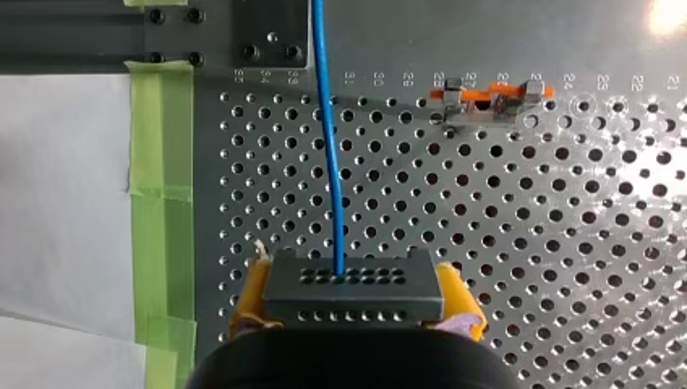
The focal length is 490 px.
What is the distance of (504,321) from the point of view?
334mm

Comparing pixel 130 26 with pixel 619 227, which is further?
pixel 130 26

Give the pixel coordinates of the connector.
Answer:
(357, 297)

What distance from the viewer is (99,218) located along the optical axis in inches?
15.01

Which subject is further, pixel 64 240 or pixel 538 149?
pixel 64 240

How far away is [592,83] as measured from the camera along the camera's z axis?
12.02 inches

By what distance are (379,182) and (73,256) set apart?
0.253m

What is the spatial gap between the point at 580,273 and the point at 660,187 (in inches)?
2.82

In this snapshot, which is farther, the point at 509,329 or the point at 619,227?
the point at 509,329

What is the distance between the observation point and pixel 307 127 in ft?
1.129

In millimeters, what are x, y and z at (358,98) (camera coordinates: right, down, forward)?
(9, -75, 333)

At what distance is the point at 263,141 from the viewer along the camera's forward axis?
1.157 feet

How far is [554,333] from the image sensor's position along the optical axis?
329 millimetres

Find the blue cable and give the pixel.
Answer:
(329, 146)

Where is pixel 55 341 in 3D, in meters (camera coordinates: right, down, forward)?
(-0.240, 0.110, 0.405)

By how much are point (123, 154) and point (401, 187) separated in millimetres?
210

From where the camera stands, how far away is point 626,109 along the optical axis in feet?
0.996

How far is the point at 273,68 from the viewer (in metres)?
0.336

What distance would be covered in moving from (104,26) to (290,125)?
0.164 m
